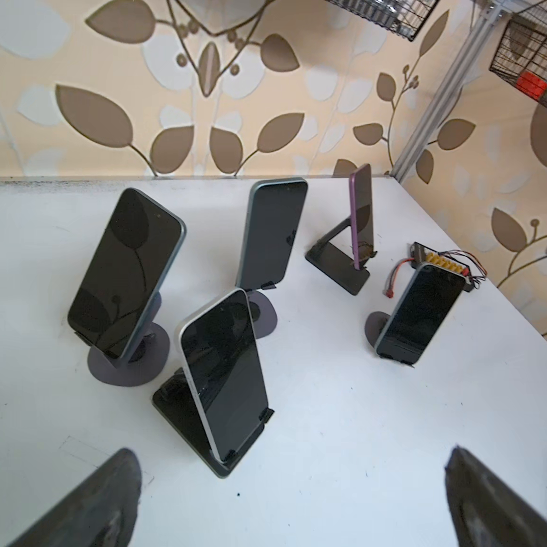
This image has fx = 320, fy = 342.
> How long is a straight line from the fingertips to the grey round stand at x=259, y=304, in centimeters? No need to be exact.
39cm
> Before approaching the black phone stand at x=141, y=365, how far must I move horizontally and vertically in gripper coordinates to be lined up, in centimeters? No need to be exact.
17cm left / 16cm down
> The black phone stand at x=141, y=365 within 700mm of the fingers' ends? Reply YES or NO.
YES
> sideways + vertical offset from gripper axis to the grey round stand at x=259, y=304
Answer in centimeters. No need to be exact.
5cm left / 15cm down
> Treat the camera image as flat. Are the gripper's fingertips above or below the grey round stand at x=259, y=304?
below
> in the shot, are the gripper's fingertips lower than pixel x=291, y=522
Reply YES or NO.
NO
